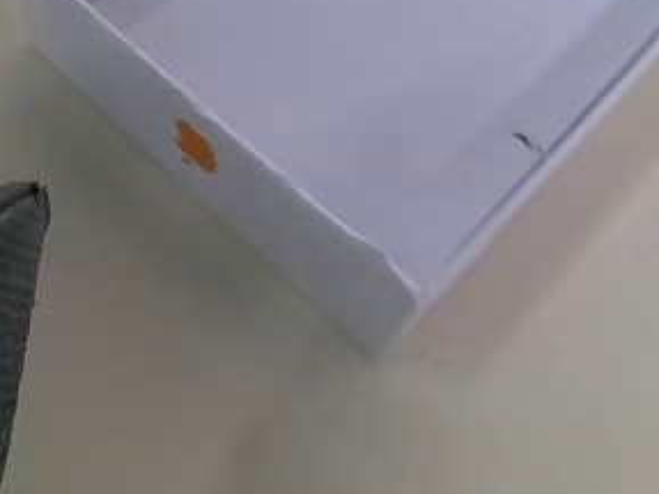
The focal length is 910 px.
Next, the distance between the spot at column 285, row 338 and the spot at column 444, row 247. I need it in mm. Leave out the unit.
38
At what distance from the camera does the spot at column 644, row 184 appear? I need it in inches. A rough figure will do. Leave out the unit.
8
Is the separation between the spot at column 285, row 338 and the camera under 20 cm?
Yes
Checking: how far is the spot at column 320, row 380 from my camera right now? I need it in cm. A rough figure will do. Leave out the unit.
16
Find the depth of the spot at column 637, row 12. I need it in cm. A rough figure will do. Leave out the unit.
23
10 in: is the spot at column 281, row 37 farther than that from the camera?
No
